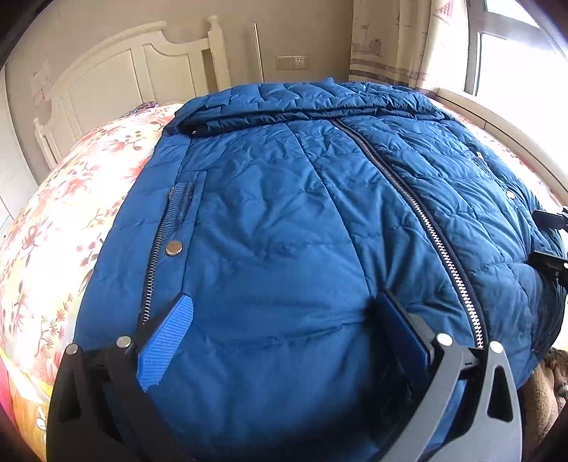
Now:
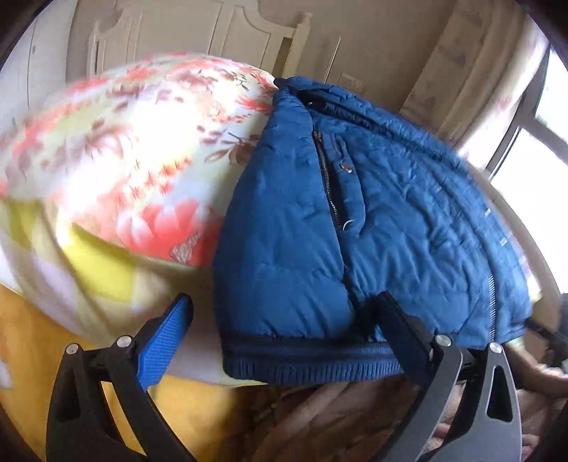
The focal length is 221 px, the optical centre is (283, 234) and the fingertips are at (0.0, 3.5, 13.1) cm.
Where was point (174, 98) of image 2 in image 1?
[54, 229]
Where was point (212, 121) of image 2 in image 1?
[90, 228]
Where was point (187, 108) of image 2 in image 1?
[65, 233]
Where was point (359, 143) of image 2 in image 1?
[224, 172]
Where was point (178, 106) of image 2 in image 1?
[58, 236]
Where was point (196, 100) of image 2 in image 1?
[74, 213]
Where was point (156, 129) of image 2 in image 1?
[45, 278]
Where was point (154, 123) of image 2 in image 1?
[43, 272]
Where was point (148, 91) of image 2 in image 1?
[40, 232]
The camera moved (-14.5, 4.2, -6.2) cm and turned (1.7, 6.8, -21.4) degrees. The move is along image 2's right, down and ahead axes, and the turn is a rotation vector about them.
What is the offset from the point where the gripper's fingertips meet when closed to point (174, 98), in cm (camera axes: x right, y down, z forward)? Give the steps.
In image 1: (54, 229)
Lens distortion: too large to triangulate
Depth ≈ 18.4 cm
Right of the camera ≈ -11.8 cm
Down from the camera ≈ -14.7 cm
Offset = (right, down, depth) - fingertips = (-11.8, -14.7, 18.4) - (0.0, 3.5, 13.1) = (-11.8, -18.2, 5.3) cm
Would closing now pinch that exact spot? no
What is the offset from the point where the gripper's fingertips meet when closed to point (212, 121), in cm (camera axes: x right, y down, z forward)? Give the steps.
In image 1: (90, 228)
Lens distortion: too large to triangulate
Depth ≈ 21.3 cm
Right of the camera ≈ -7.9 cm
Down from the camera ≈ -12.6 cm
Offset = (right, down, depth) - fingertips = (-7.9, -12.6, 21.3) - (0.0, 3.5, 13.1) = (-7.9, -16.1, 8.2) cm
Would closing now pinch that exact spot? no
